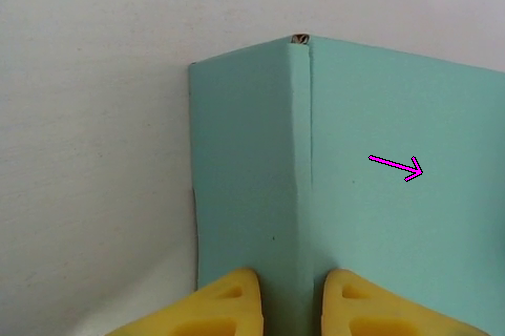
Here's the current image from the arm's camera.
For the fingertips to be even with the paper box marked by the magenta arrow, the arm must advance 1.1 inches.
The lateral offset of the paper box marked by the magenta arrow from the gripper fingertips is 1.3 inches to the right.
